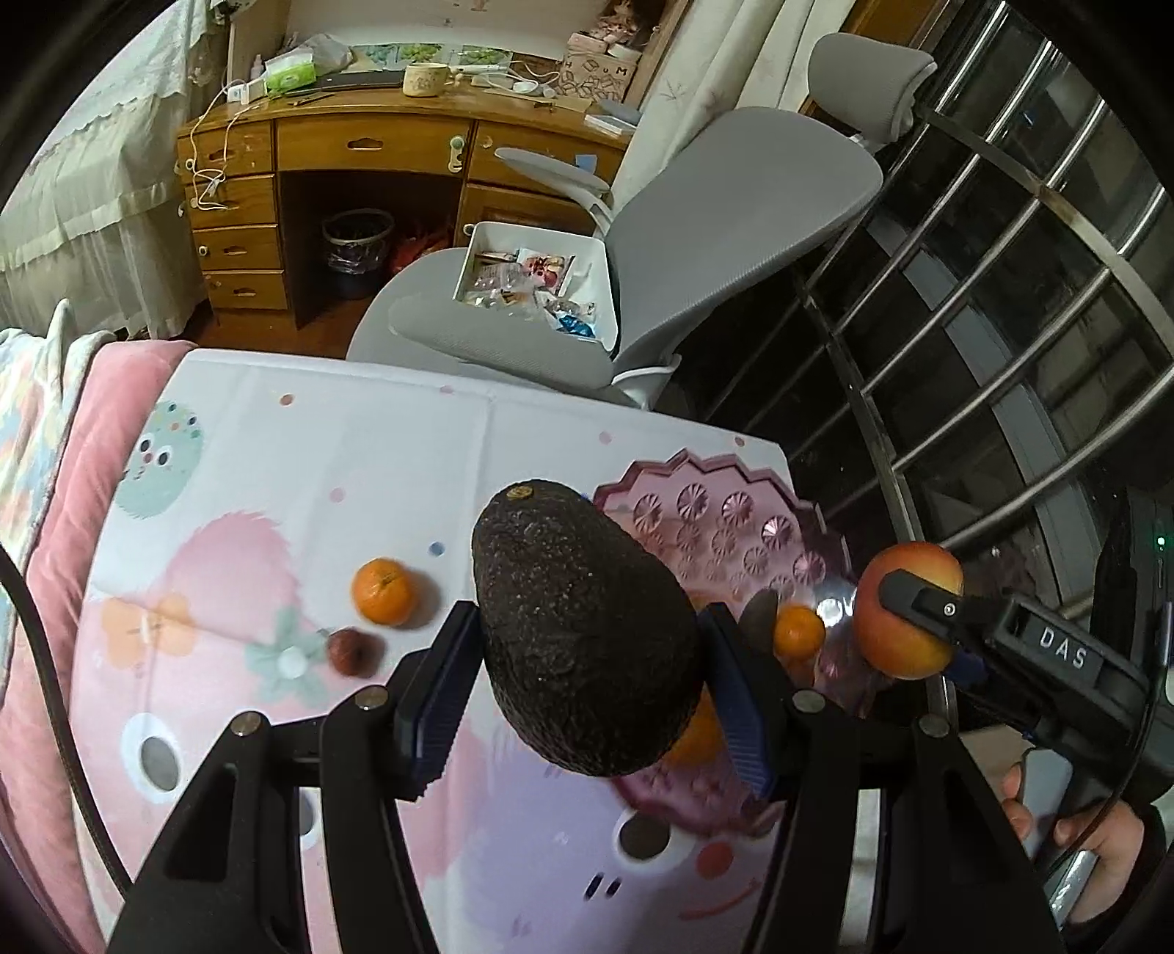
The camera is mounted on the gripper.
Is the width of the dark pebbly avocado seen at (593, 641) above 6 centimetres? Return a boolean.
false
Which has the lower depth value, the dark pebbly avocado seen at (593, 641) or the brownish-yellow round fruit seen at (902, 650)? Tell me briefly.
The dark pebbly avocado, I think.
Please report the distance between the lens and the white box seen at (491, 236). Tell me briefly.
Roughly 74.1 centimetres from the viewpoint.
Q: distance between the dark pebbly avocado seen at (593, 641) and the brownish-yellow round fruit seen at (902, 650)? Tell me briefly.
I'd say 15.5 centimetres.
